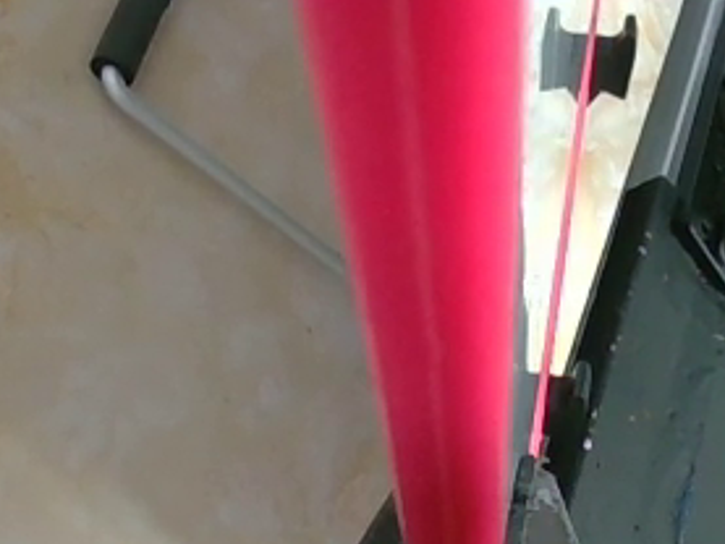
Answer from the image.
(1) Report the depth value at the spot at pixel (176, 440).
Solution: The camera is 236 millimetres from the spot at pixel (176, 440).
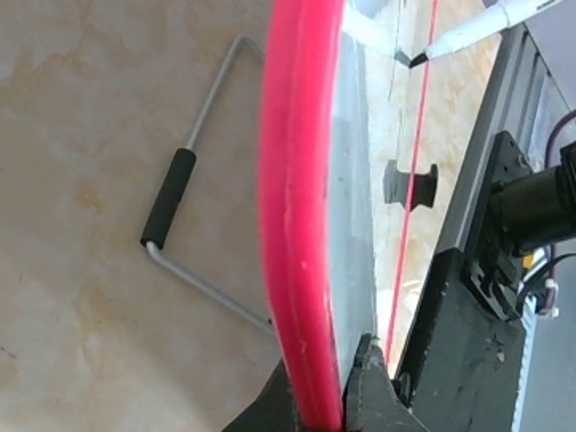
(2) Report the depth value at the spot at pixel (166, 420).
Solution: The camera is 259 millimetres from the spot at pixel (166, 420).
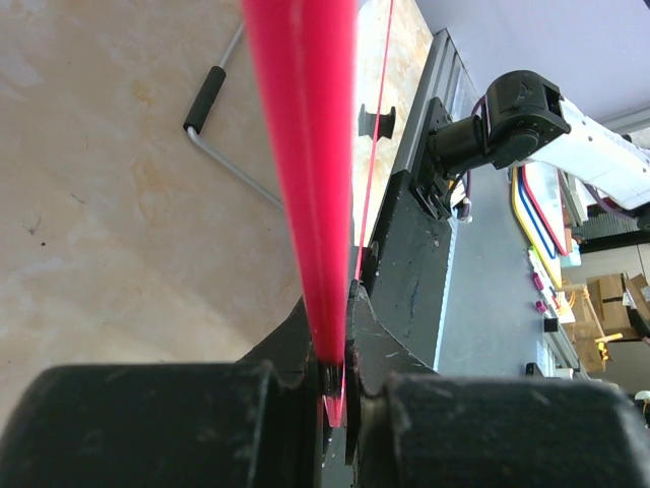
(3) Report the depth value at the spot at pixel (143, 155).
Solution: The camera is 211 millimetres from the spot at pixel (143, 155).
